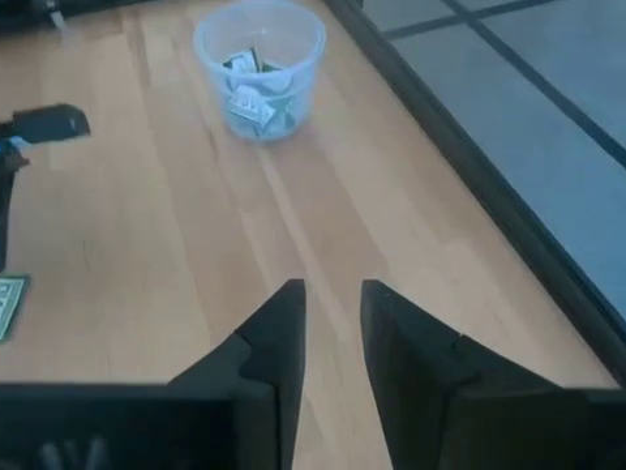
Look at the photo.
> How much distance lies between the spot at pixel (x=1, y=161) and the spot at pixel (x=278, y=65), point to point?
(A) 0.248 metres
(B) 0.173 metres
(A)
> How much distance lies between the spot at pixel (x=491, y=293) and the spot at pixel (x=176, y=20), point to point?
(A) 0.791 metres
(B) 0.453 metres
(B)
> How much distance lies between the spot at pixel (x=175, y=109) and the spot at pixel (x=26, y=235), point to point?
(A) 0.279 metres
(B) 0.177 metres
(B)
